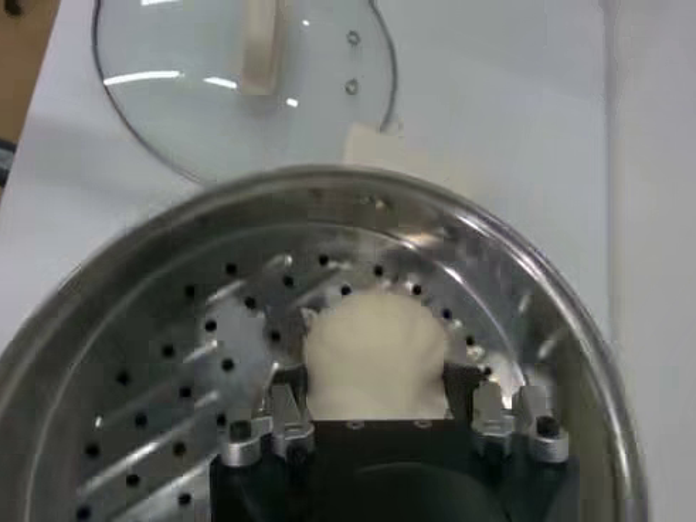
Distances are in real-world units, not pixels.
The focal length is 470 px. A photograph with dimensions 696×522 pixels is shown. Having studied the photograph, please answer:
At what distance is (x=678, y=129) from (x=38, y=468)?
2.010 ft

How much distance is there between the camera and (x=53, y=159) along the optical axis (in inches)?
15.56

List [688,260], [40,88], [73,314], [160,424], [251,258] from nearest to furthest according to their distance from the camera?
[73,314] < [160,424] < [251,258] < [40,88] < [688,260]

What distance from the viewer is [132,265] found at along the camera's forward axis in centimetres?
22.9

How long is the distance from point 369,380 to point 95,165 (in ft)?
1.053

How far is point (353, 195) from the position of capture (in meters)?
0.253

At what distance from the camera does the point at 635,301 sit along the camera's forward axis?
0.501 metres

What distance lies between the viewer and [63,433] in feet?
0.721

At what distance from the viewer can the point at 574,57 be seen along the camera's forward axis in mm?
572

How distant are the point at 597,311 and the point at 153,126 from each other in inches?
19.17

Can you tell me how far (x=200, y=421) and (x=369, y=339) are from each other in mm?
101

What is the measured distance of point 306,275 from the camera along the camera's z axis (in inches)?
10.89

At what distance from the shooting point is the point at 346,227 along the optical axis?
0.899 ft

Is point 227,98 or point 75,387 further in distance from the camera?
point 227,98

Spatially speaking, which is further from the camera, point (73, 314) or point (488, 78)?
point (488, 78)

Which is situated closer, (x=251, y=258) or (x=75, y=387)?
(x=75, y=387)

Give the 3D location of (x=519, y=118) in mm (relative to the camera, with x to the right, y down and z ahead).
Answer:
(195, -162, 529)

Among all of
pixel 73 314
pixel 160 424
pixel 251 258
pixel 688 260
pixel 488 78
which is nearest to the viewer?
pixel 73 314

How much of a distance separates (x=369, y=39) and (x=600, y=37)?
320 millimetres

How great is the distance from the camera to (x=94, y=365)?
231 millimetres

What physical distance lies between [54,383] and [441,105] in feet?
1.431

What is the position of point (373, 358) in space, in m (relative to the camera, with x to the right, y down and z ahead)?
(0.012, 0.047, 0.225)

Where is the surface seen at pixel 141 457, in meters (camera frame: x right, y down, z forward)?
(-0.105, 0.099, 0.234)
